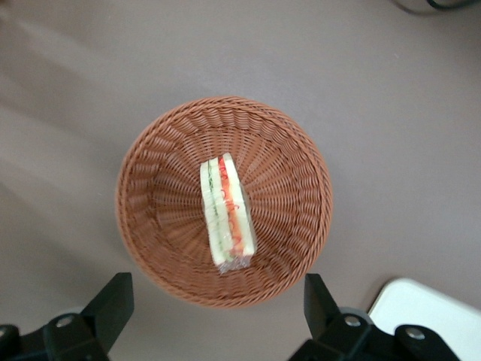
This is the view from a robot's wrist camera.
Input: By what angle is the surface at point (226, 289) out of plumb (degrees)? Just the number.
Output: 32
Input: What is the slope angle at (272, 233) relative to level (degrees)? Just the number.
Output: 6
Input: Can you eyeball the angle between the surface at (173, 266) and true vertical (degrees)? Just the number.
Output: 37
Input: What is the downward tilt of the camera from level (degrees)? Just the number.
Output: 82
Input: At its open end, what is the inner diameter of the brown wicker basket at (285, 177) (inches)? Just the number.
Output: 10.7
